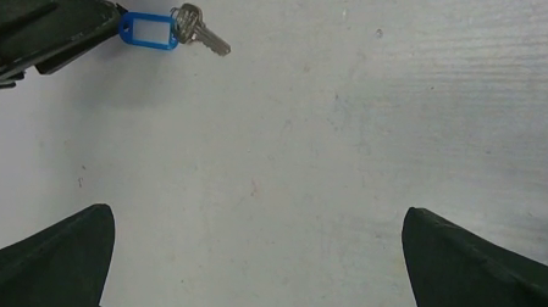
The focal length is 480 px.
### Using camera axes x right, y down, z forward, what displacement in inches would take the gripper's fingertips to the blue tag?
(-2.6, -3.6, 6.7)

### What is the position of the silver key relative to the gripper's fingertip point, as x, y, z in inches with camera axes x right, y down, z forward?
(-1.8, -3.9, 6.0)

